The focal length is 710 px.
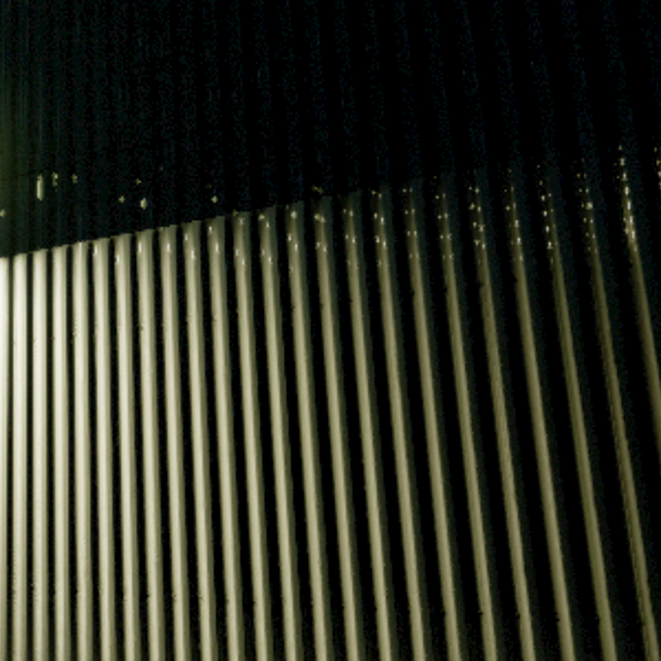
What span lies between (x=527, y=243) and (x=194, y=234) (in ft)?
3.08

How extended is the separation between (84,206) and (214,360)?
0.68 meters

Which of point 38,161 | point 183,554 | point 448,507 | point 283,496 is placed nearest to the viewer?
point 448,507

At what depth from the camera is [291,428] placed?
187 cm

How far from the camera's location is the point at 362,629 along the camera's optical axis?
178 cm

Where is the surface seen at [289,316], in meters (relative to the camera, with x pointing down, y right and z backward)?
(-0.05, -0.10, -1.87)

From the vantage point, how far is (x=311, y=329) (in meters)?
1.85

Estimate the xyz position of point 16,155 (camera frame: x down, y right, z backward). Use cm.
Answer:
(-59, -104, -233)

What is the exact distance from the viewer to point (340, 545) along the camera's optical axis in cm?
181

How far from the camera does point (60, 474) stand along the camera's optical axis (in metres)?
2.20

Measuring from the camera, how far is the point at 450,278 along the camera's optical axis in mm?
1686

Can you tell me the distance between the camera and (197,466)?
1992mm

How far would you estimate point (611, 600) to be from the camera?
1540mm

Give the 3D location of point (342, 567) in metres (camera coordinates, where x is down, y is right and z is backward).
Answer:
(0.56, 0.03, -1.81)

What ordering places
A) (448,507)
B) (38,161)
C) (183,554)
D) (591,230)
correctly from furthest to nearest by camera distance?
(38,161) > (183,554) > (448,507) > (591,230)

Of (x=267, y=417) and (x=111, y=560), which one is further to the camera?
(x=111, y=560)

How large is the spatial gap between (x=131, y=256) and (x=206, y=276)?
28 centimetres

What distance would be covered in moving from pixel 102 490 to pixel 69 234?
0.77 meters

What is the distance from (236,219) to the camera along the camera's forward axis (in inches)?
76.8

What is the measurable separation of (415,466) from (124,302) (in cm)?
98

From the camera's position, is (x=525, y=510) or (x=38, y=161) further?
(x=38, y=161)

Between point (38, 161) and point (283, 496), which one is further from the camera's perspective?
point (38, 161)

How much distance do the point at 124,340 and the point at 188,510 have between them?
0.51m
